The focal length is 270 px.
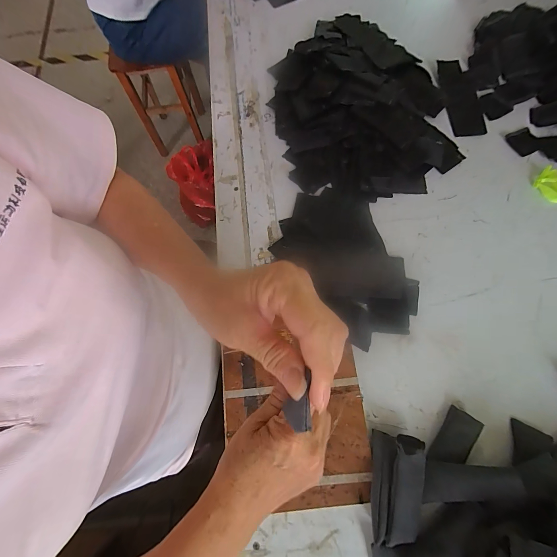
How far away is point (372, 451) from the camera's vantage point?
33.0cm

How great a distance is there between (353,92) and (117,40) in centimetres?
93.5

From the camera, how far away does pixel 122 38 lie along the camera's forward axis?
0.89m

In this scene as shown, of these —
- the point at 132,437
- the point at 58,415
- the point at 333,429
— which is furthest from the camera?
the point at 333,429

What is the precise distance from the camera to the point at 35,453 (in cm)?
15.4

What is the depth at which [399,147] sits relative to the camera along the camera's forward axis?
17.60 inches

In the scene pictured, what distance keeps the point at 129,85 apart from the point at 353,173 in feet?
3.67

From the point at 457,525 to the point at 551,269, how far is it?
374 millimetres

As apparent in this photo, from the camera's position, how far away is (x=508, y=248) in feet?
1.36

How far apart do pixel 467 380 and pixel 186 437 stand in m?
0.39

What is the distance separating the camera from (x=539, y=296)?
1.286 ft

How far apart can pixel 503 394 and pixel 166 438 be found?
1.433 ft

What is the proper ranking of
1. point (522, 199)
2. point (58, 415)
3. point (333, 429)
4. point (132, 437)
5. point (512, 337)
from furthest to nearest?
point (522, 199)
point (512, 337)
point (333, 429)
point (132, 437)
point (58, 415)

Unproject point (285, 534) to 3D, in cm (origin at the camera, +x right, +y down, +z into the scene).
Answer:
(0.8, 30.4, 31.8)

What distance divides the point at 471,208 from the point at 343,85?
0.977 feet

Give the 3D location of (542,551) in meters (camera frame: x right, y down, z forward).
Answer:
(0.244, 0.252, 0.247)

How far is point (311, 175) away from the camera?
46.0 centimetres

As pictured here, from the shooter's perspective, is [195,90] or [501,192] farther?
[195,90]

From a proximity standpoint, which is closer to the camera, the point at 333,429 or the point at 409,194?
the point at 333,429

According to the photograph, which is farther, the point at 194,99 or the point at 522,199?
the point at 194,99

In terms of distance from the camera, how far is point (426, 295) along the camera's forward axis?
39.8 cm

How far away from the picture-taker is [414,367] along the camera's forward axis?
36.7 centimetres

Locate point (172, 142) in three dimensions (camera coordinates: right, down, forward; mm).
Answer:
(-608, -780, 1533)
